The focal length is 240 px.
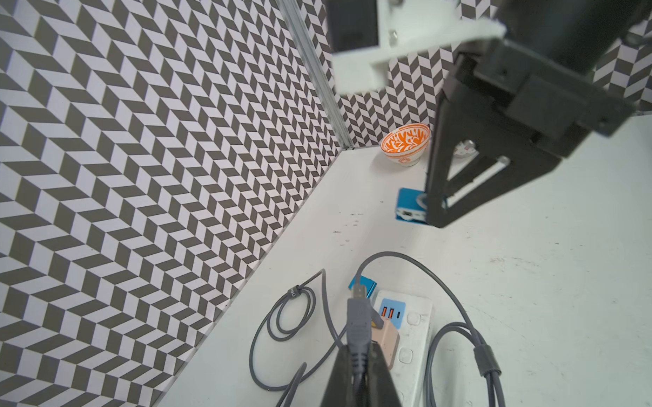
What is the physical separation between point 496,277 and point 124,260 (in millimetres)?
548

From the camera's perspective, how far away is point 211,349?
42.8cm

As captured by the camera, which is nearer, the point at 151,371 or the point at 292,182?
the point at 151,371

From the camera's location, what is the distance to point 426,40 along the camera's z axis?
0.373 feet

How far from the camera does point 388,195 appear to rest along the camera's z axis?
0.51m

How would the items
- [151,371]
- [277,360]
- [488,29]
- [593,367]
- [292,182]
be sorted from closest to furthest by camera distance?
[488,29]
[593,367]
[277,360]
[151,371]
[292,182]

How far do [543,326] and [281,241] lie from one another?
47.8 centimetres

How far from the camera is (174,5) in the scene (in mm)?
438

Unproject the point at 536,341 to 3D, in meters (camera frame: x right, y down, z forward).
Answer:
(0.229, 0.141, 0.228)

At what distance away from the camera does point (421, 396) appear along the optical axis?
0.25m

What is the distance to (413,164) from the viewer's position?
53.7 centimetres

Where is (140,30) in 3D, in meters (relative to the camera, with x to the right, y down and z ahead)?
(-0.280, -0.245, 0.407)

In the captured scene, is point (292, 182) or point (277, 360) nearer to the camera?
point (277, 360)

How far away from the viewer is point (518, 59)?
9.0cm

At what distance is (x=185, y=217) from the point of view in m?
0.45

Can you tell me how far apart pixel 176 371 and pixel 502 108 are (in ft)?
1.94

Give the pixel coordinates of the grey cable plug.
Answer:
(358,316)

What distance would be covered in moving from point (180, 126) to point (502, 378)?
0.57 m
